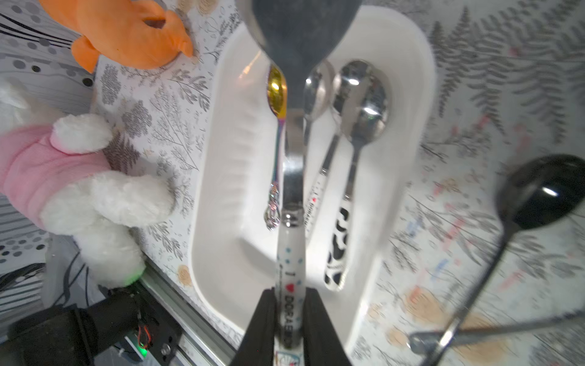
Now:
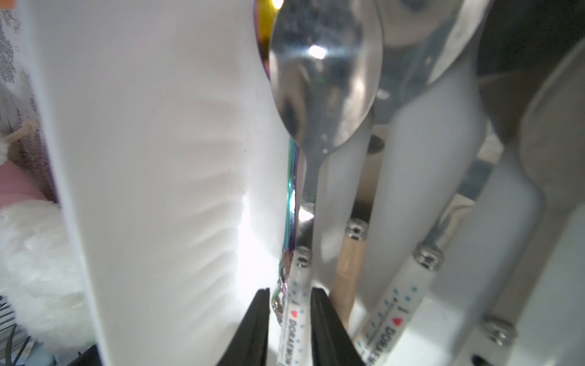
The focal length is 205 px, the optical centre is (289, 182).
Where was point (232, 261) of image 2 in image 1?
[243, 190]
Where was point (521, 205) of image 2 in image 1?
[347, 147]
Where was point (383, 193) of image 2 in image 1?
[309, 147]
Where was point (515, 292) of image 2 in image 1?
[350, 179]
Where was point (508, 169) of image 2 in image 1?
[342, 135]
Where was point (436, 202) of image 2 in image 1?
[325, 149]
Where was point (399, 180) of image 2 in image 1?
[313, 142]
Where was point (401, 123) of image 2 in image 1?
[313, 121]
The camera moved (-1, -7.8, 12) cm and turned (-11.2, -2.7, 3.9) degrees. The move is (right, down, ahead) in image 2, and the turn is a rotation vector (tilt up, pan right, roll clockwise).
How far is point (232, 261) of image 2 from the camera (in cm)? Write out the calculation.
In image 1: (243, 190)
Lens distortion: small
Corrected for the turn = (243, 190) rotated by (11.2, 2.7, -3.9) degrees = (252, 153)
Parallax in y = 153 - 261 = -108 px
Pixels from centre = 153 - 182 = -29 px
Depth = (focal length * move down - pixels from centre * move ahead) / parallax = (205 * (-7.8) - (-29) * 12) / (-108) = (-1599 - (-348)) / (-108) = -1251 / (-108) = 11.6 cm
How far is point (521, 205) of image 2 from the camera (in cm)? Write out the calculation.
In image 1: (347, 147)
Lens distortion: small
Corrected for the turn = (347, 147) rotated by (11.2, 2.7, -3.9) degrees = (357, 98)
Parallax in x = 357 - 521 = -164 px
Pixels from centre = 357 - 289 = 68 px
Depth = (focal length * move right - pixels from centre * move ahead) / parallax = (205 * (-1) - 68 * 12) / (-164) = (-205 - 816) / (-164) = -1021 / (-164) = 6.2 cm
